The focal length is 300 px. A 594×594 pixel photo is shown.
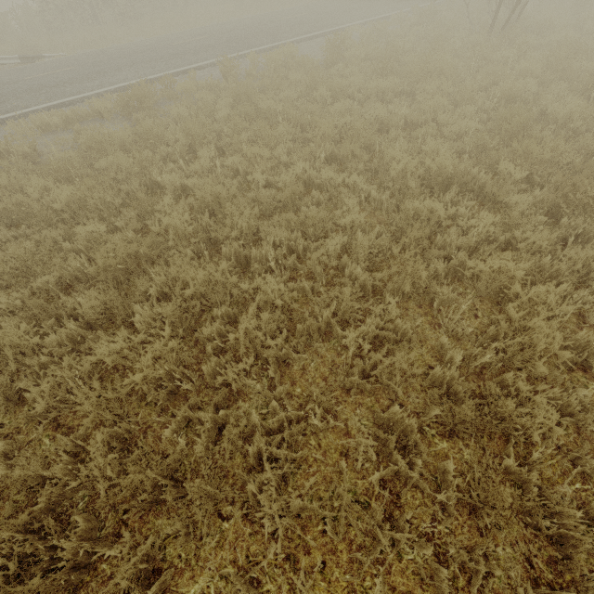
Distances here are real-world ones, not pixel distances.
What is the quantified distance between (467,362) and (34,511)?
4.22m

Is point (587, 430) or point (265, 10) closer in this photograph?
point (587, 430)

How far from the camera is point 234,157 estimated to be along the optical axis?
5.99 metres

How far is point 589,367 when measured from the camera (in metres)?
3.11

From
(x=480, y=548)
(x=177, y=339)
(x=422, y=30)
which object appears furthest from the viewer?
(x=422, y=30)

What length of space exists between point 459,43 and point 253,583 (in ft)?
47.8

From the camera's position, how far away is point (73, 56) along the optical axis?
44.0ft

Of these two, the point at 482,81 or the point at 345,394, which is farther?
the point at 482,81

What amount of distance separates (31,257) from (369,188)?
5.27m

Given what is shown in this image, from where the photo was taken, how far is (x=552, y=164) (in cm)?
500

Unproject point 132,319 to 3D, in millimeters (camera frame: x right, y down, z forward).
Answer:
(-2014, 278, 3631)

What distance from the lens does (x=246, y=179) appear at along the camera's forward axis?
603 centimetres

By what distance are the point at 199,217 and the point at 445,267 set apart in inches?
143

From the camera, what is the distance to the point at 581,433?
9.01 feet

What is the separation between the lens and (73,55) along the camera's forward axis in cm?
1368

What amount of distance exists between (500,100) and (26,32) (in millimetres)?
24562

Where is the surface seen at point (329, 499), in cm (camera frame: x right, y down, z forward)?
(28, 176, 257)

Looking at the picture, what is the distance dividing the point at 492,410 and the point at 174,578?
3060mm

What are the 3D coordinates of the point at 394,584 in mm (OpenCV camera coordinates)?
(729, 2138, 2211)

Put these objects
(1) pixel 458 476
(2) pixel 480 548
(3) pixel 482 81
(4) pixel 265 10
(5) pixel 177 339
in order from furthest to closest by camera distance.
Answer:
(4) pixel 265 10, (3) pixel 482 81, (5) pixel 177 339, (1) pixel 458 476, (2) pixel 480 548

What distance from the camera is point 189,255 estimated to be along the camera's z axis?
4.51 meters

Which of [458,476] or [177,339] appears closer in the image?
[458,476]

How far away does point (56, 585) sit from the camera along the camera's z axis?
2137mm
